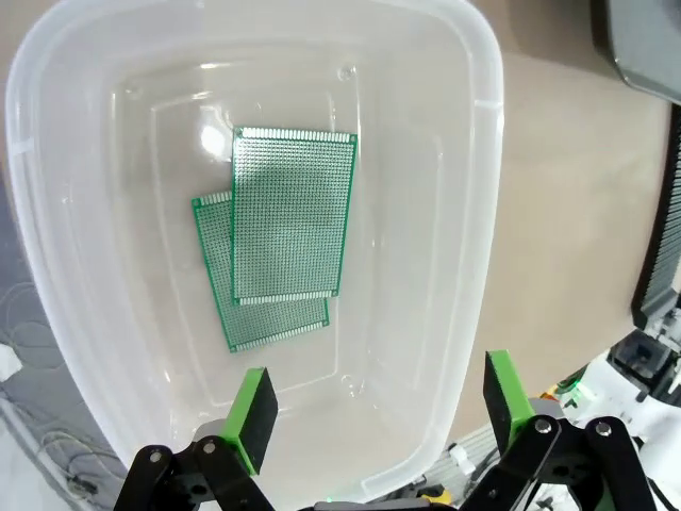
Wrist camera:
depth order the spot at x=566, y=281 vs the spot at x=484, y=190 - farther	the spot at x=566, y=281
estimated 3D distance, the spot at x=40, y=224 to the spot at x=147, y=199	10.3 cm
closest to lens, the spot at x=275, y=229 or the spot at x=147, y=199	the spot at x=147, y=199
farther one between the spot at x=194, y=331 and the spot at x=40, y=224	the spot at x=194, y=331
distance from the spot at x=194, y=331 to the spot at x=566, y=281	43.1 cm
